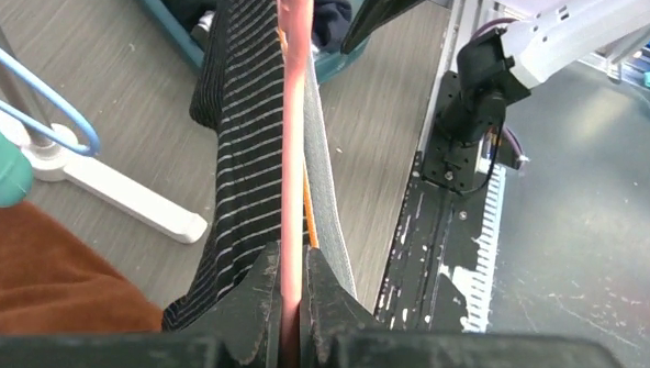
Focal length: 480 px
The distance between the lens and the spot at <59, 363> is 3.2 cm.
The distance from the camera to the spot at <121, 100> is 56.2 cm.
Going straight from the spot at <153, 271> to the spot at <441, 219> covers 35.1 cm.
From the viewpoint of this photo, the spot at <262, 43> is 17.8 cm away.
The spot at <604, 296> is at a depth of 61.5 cm.
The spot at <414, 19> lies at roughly 77.4 cm from the camera.
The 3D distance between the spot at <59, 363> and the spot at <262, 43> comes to 16.0 cm.
